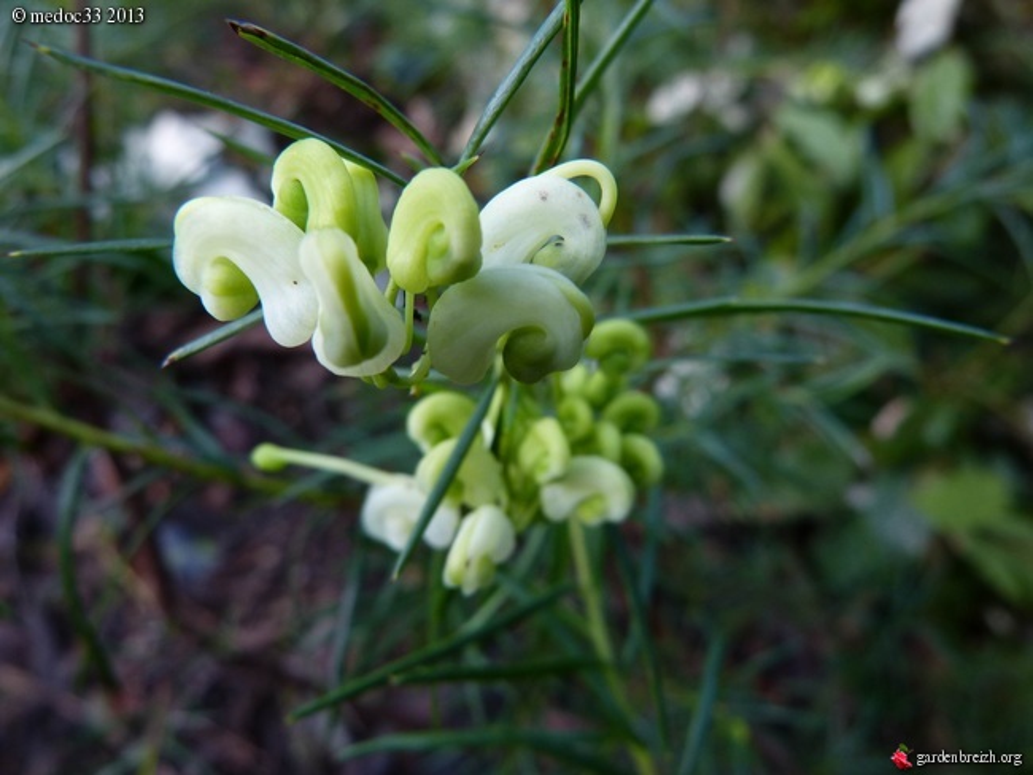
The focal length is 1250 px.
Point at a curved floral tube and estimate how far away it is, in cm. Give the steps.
Pixel: (512, 316)
Opposite edges: (428, 337), (591, 312)
Span in the image = √((591 - 428)² + (337 - 312)²) = 165 px
Real span ≈ 1.0 cm
Distance = focal length × real span / span in the image = 1250 × 1.0 / 165 = 7.6 cm
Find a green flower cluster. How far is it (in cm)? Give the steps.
Pixel: (412, 259)
Opposite edges: (174, 253), (587, 275)
Span in the image = √((587 - 174)² + (275 - 253)²) = 414 px
Real span ≈ 2.6 cm
Distance = focal length × real span / span in the image = 1250 × 2.6 / 414 = 7.9 cm
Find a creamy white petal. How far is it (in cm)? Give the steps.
Pixel: (245, 264)
Opposite edges: (183, 205), (313, 329)
Span in the image = √((313 - 183)² + (329 - 205)²) = 180 px
Real span ≈ 1.1 cm
Distance = focal length × real span / span in the image = 1250 × 1.1 / 180 = 7.6 cm
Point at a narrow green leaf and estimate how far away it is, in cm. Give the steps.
Pixel: (809, 310)
Opposite edges: (625, 313), (1006, 339)
Span in the image = √((1006 - 625)² + (339 - 313)²) = 382 px
Real span ≈ 2.8 cm
Distance = focal length × real span / span in the image = 1250 × 2.8 / 382 = 9.2 cm
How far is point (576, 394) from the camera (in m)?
0.109
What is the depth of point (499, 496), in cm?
10.2
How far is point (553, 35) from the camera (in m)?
0.079
